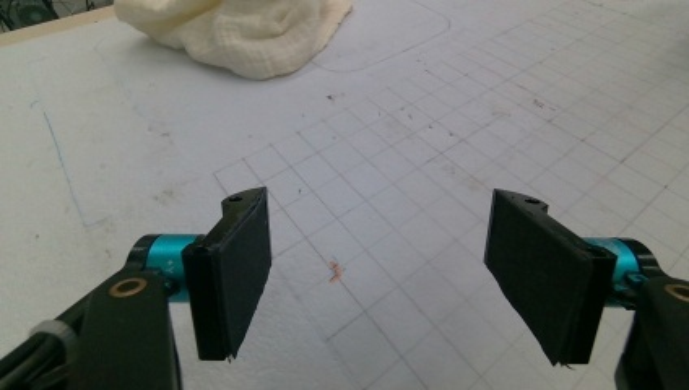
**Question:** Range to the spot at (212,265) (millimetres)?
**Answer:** Around 69mm.

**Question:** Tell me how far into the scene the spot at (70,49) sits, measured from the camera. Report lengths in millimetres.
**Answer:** Approximately 309mm.

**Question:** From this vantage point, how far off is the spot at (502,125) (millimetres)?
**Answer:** Looks like 239mm.

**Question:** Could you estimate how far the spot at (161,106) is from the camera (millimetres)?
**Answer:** Close to 252mm.

